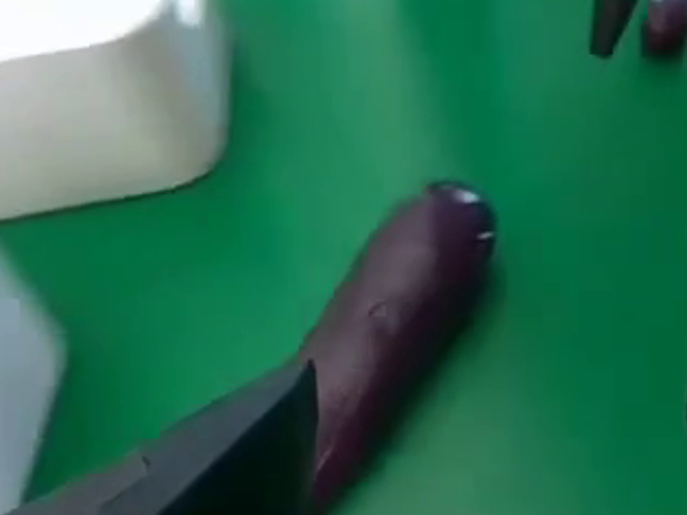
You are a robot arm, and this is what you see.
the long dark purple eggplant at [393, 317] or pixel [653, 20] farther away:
Pixel [653, 20].
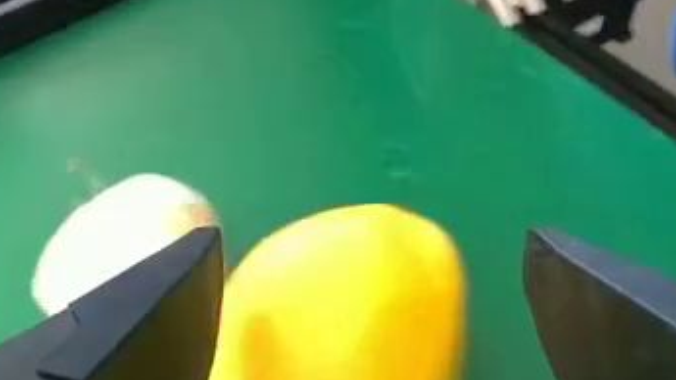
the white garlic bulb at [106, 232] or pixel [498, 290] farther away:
Pixel [498, 290].
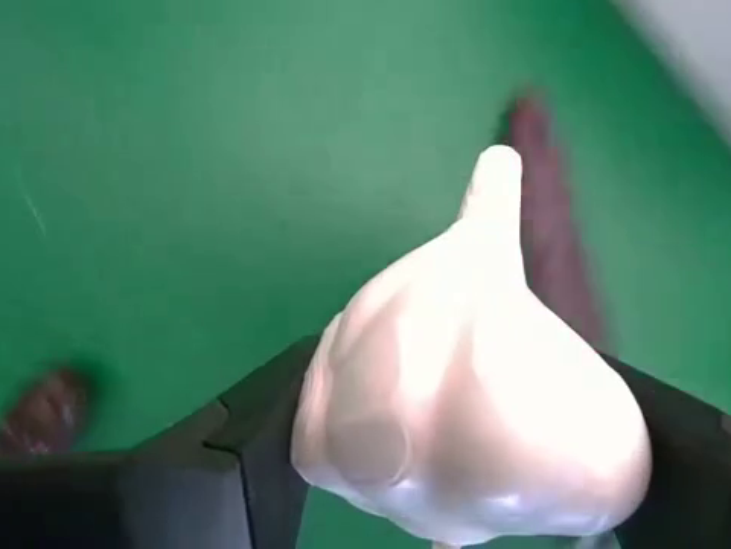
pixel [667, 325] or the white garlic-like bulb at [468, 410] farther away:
Pixel [667, 325].
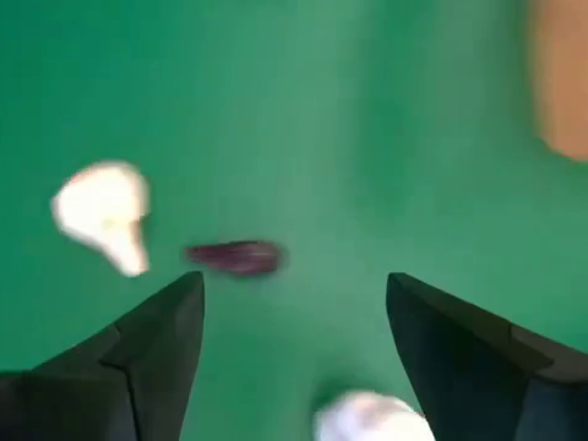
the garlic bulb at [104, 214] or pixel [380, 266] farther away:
Pixel [380, 266].
